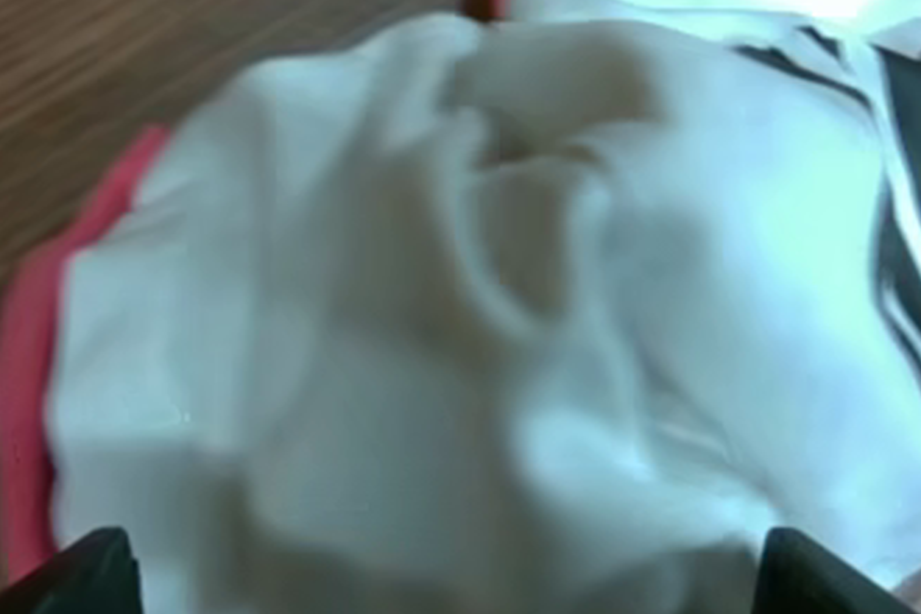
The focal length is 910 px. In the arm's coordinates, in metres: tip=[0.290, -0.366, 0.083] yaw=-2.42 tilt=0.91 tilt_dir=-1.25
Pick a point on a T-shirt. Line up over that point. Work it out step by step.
T-shirt: pixel (484, 311)
Where the gripper would land: (403, 575)
Gap right in the picture ≈ 0.005 m
Gap up in the picture ≈ 0.029 m
Picture right, in the arm's axes = (cos(yaw), sin(yaw)) = (cos(-2.42), sin(-2.42)) = (-0.751, -0.661)
Picture up, in the arm's axes = (-sin(yaw), cos(yaw)) = (0.661, -0.751)
Move = gap right × picture right + gap up × picture up = 0.005 × (-0.751, -0.661) + 0.029 × (0.661, -0.751) = (0.015, -0.025) m
Goal = tip + move = (0.290, -0.366) + (0.015, -0.025) = (0.305, -0.391) m
Distance to move = √(0.015² + (-0.025)²) = 0.029 m
Already lined up (within 0.02 m)? 0.029 ≥ 0.02, so no
